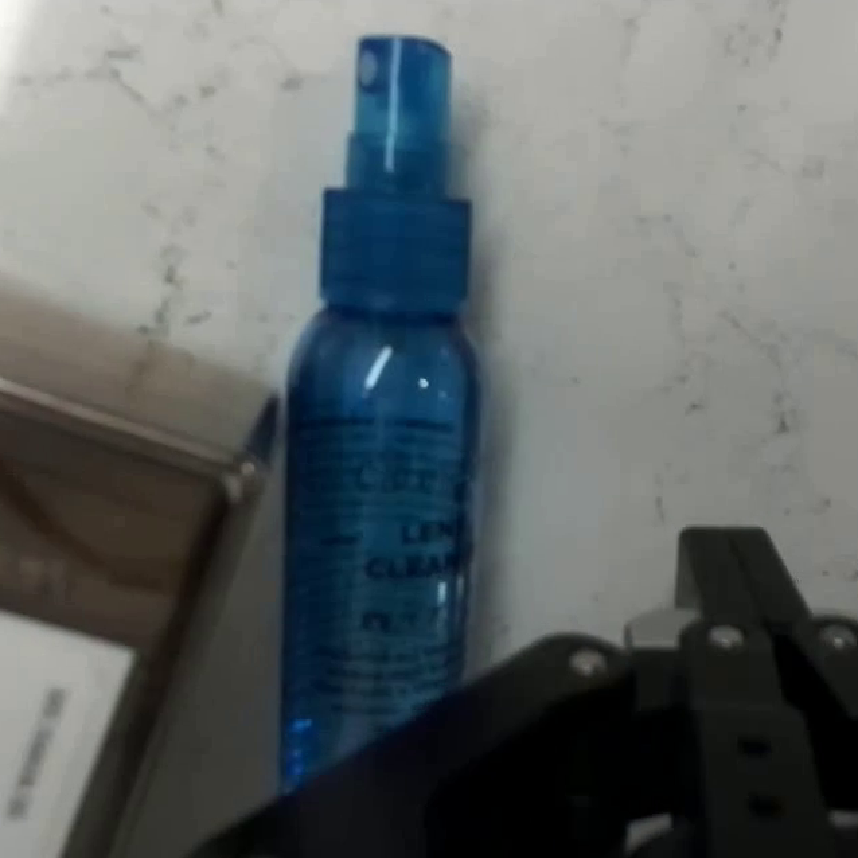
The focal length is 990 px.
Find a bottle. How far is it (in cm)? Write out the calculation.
Location: (381, 371)
Opposite edges: (288, 412), (477, 415)
Size in the image = √((477 − 288)² + (415 − 412)²) = 189 px
Physical size ≈ 3.0 cm
Distance from the camera = focal length × physical size / size in the image = 990 × 3.0 / 189 = 15.7 cm
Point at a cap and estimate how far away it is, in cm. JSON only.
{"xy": [393, 250], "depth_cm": 14.7}
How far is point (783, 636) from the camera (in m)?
0.129
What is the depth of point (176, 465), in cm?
10.3
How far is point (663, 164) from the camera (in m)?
0.172
